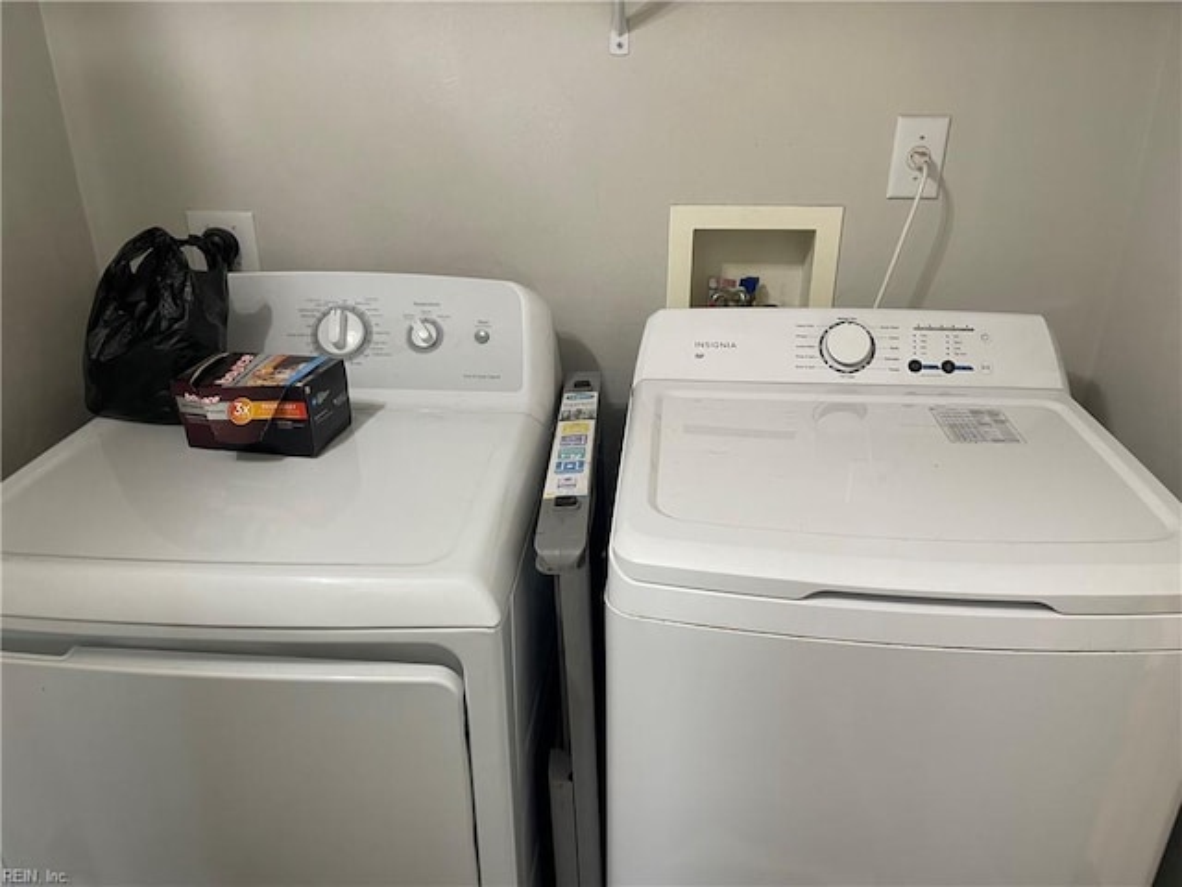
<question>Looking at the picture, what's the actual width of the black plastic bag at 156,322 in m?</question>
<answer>0.19 m</answer>
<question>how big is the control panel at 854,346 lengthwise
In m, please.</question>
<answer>0.55 m</answer>
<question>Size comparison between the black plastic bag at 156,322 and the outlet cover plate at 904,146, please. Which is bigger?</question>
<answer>the black plastic bag</answer>
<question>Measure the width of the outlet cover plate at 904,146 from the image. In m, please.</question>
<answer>0.07 m</answer>
